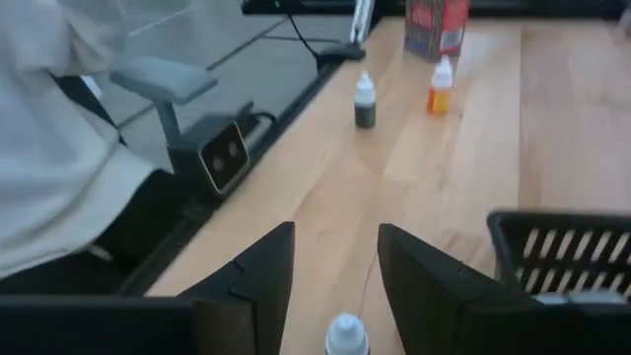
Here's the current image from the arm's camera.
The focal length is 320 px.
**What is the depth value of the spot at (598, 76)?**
Looks like 31.1 centimetres.

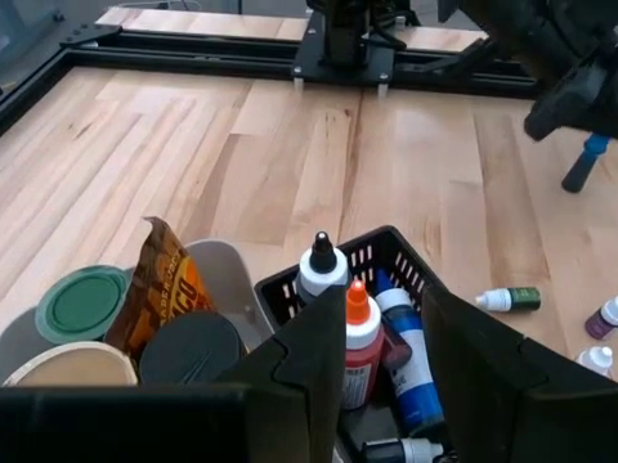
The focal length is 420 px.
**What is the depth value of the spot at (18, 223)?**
Looks like 40.6 centimetres.

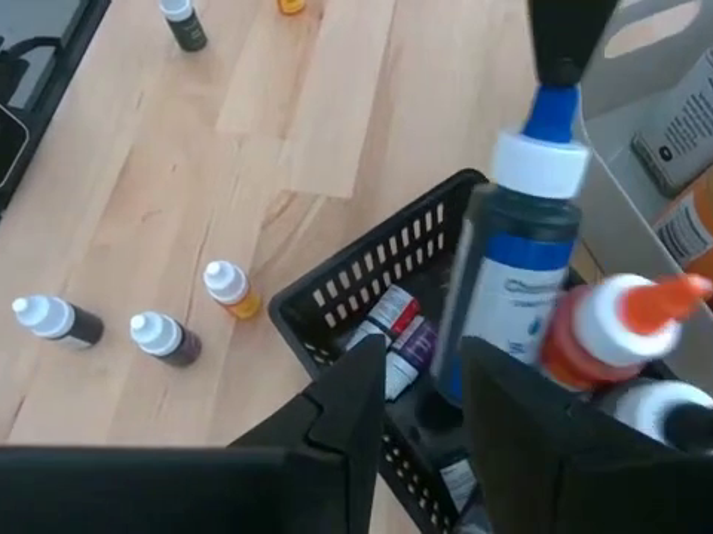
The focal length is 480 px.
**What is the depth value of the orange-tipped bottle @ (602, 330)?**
Looks like 13.8 centimetres.

